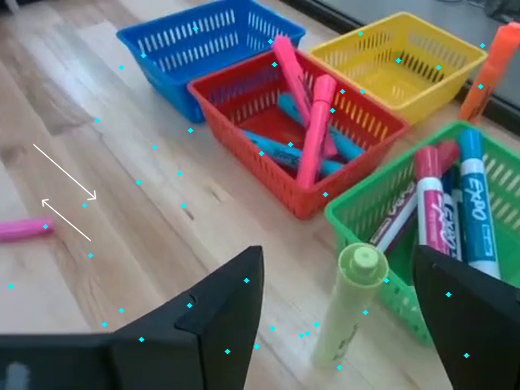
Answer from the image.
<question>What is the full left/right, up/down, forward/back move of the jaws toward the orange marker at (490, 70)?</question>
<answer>It needs 0.133 meters to the right, 0.052 meters up and 0.193 meters forward.</answer>
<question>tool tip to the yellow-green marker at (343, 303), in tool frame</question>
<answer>0.005 meters to the right, 0.033 meters down and 0.019 meters forward.</answer>
